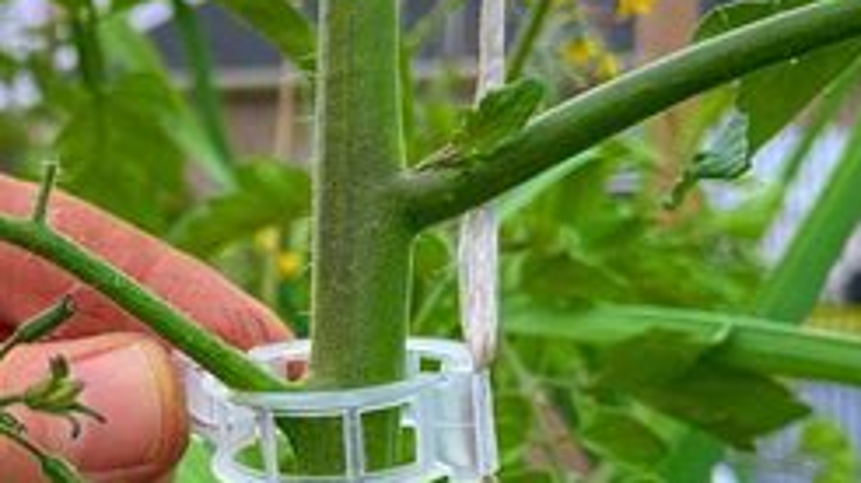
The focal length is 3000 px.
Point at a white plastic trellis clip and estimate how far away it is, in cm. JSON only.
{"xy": [414, 397], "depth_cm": 37.2}
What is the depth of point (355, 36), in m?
0.366
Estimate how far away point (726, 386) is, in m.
0.538
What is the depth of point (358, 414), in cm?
36.4
